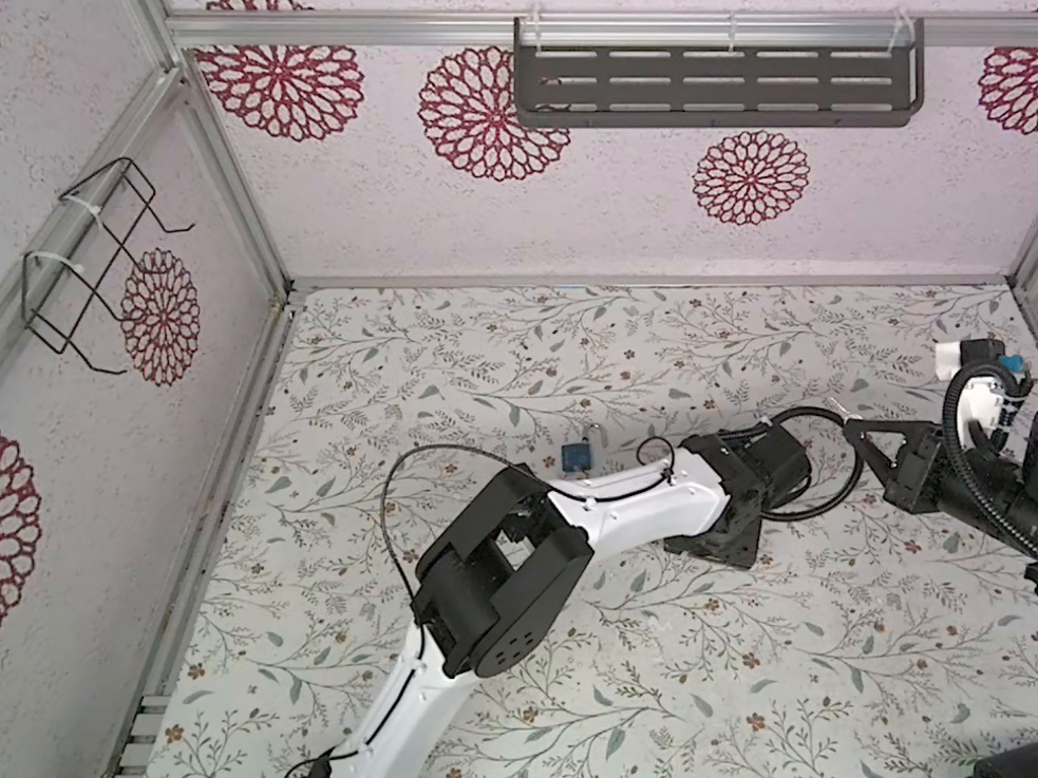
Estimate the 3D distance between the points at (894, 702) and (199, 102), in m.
1.092
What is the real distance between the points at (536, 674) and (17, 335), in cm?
59.7
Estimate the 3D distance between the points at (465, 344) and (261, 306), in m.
0.365
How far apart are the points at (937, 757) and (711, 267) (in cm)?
74.7
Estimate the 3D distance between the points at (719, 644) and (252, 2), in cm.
92.4
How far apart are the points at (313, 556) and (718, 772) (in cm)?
52.4
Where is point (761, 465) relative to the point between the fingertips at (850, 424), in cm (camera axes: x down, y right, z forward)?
4.4, -6.9, 5.9
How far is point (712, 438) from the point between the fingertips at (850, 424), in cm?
12.5
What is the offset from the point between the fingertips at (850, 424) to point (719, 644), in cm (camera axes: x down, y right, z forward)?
25.9, -9.6, 16.9
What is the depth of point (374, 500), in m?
0.995
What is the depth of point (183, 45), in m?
0.949
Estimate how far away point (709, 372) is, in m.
1.132
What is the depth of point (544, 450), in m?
1.037
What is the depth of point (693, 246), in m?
1.243
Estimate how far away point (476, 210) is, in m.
1.181
